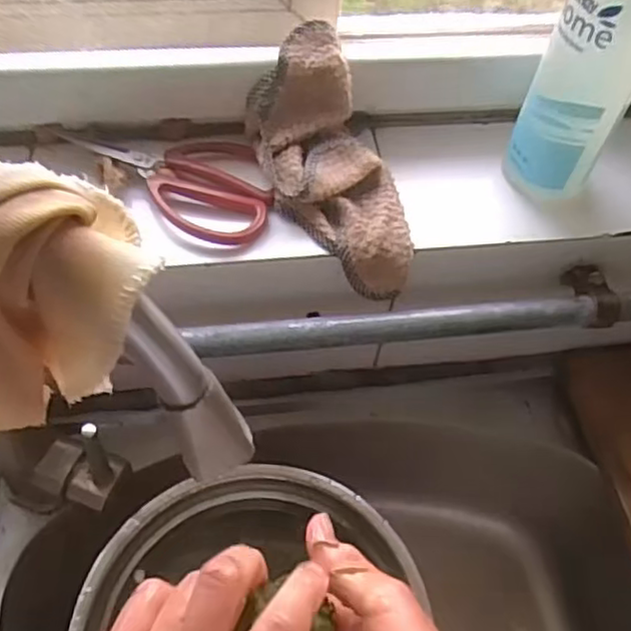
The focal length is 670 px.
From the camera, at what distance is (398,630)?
1.007 ft

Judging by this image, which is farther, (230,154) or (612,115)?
(230,154)

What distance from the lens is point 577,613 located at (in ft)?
2.107

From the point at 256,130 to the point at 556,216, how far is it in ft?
0.734

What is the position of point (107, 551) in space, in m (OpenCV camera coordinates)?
(-0.141, 0.160, 0.456)

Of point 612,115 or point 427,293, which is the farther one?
point 427,293

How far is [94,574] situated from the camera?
1.472 ft

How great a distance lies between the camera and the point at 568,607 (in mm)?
649

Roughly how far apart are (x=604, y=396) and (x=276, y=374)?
0.282m

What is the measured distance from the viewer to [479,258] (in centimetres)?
53.8

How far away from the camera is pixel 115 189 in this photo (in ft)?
1.502

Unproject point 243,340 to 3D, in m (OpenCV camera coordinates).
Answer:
(-0.047, 0.016, 0.437)

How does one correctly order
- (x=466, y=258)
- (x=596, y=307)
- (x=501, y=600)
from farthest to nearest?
(x=501, y=600)
(x=466, y=258)
(x=596, y=307)

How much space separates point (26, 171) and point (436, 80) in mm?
391

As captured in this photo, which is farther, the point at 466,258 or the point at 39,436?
the point at 466,258

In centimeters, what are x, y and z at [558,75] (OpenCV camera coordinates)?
(15.1, -14.9, 41.7)

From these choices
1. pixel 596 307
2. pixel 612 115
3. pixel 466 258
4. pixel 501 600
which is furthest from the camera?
pixel 501 600

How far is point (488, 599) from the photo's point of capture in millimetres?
707

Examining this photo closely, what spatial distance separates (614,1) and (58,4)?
332 millimetres

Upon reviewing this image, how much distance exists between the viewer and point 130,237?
0.254 m

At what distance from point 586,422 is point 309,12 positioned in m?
0.399

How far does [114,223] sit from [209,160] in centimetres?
24.0

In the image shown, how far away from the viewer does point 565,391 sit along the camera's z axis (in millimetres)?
598
